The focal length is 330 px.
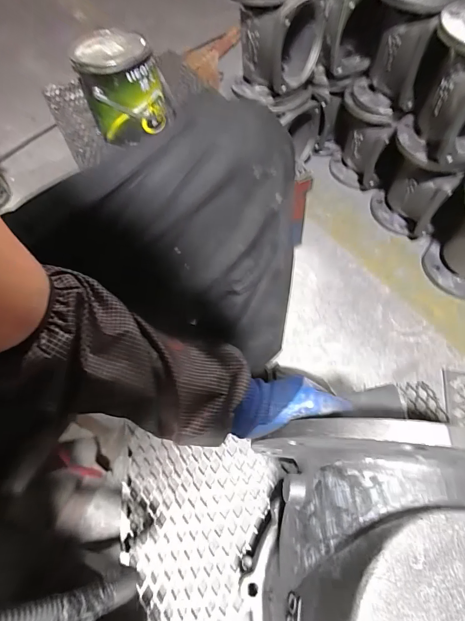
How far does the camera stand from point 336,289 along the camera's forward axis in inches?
28.71

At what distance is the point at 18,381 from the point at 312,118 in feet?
2.847

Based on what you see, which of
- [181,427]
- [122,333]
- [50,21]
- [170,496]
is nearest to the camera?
[122,333]

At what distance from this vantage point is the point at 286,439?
335mm

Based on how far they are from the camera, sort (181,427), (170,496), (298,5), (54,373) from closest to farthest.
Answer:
(54,373)
(181,427)
(170,496)
(298,5)

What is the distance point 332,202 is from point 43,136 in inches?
35.26

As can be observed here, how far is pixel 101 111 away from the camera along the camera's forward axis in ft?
2.151

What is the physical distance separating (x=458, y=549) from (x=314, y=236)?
25.49 inches

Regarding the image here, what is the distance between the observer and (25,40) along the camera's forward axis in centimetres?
129.2

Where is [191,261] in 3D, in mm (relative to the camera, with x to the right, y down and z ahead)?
(-40, -47, 314)

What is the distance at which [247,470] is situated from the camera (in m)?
0.560

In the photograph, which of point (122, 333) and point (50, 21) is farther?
point (50, 21)

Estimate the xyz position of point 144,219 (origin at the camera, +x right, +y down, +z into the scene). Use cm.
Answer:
(-7.6, -8.0, 28.4)

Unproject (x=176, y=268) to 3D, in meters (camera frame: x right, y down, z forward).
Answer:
(-0.054, -0.040, 0.314)

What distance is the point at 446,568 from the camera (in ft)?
0.819

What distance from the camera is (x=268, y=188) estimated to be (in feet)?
0.931

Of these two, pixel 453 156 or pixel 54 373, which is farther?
pixel 453 156

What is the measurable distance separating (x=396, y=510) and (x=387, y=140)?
722mm

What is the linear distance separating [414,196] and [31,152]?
108.7 centimetres

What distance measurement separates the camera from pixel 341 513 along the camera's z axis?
31.2 centimetres

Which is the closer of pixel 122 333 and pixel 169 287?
pixel 122 333

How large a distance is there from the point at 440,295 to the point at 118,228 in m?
0.680

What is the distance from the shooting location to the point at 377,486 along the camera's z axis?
30.4cm
